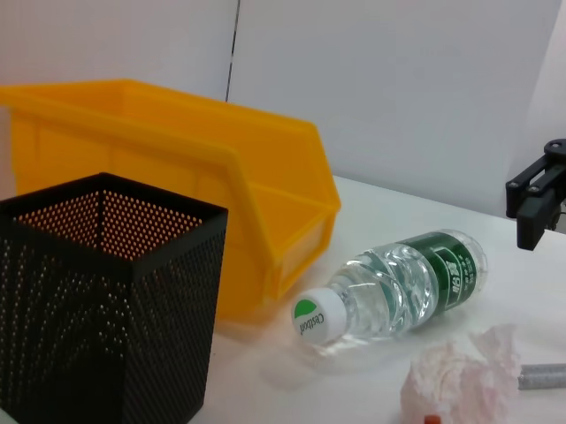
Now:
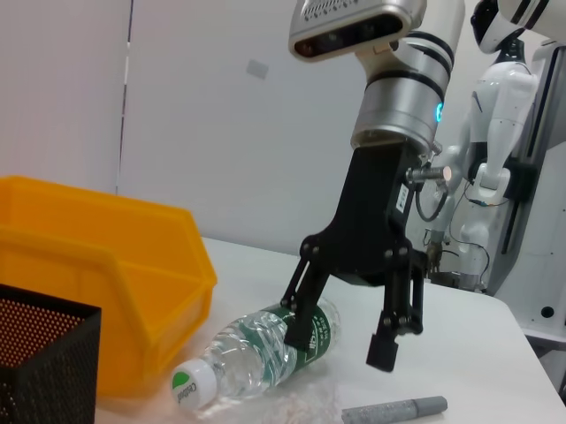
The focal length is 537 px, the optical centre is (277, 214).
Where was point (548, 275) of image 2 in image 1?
out of view
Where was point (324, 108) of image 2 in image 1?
[465, 24]
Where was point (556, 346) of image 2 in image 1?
out of view
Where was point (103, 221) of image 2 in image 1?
[219, 133]
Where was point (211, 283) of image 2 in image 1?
[335, 209]
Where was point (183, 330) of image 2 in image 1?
[304, 257]
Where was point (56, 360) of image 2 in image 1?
[176, 261]
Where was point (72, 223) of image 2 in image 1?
[185, 135]
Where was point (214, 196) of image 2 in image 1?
[328, 126]
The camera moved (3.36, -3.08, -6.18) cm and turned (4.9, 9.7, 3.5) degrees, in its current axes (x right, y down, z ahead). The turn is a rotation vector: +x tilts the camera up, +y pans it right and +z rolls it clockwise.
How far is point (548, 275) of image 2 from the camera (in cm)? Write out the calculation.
In image 1: out of view, so can't triangulate
Estimated depth ≈ 184.6 cm
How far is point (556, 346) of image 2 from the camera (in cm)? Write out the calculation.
In image 1: out of view, so can't triangulate
Estimated depth ≈ 183.9 cm
